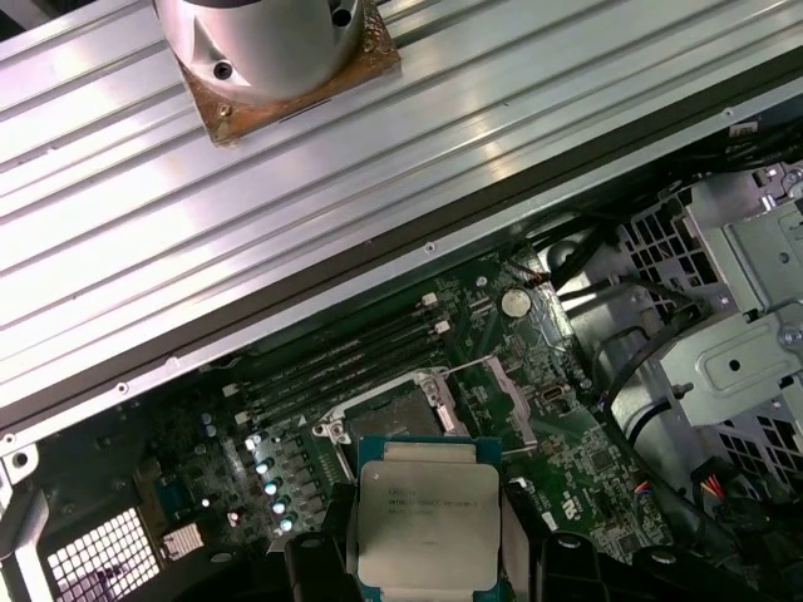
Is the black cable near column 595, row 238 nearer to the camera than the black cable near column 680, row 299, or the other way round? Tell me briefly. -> The black cable near column 680, row 299 is closest.
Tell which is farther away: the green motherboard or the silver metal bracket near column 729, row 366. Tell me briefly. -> It's the green motherboard.
